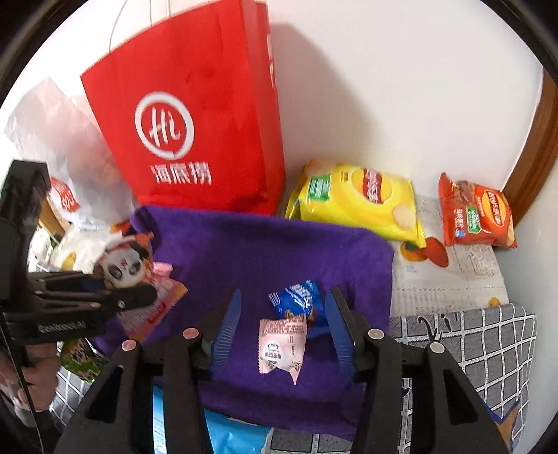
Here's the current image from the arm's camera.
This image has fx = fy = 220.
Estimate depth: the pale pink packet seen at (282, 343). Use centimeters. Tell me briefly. Approximately 15 cm.
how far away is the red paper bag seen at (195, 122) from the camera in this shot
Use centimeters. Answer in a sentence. I'd say 18 cm.
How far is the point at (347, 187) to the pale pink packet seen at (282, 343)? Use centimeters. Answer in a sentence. The distance is about 20 cm.
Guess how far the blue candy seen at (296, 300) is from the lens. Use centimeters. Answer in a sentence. The camera is 20 cm from the blue candy seen at (296, 300).
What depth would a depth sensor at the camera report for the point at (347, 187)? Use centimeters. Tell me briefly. About 26 cm from the camera.
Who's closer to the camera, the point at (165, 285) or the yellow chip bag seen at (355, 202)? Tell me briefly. the point at (165, 285)
